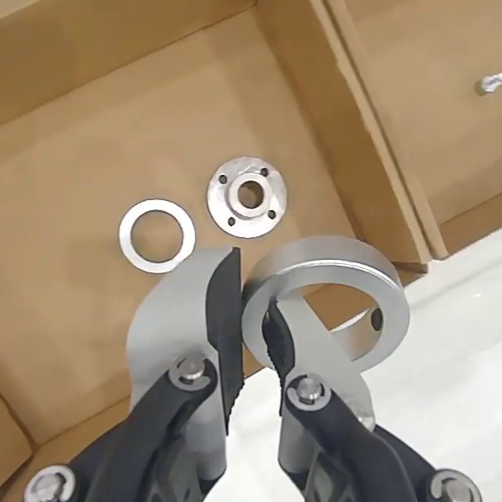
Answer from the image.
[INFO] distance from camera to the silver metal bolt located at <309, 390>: 9.0 cm
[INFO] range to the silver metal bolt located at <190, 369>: 9.0 cm
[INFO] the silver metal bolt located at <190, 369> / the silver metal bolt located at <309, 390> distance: 2.7 cm
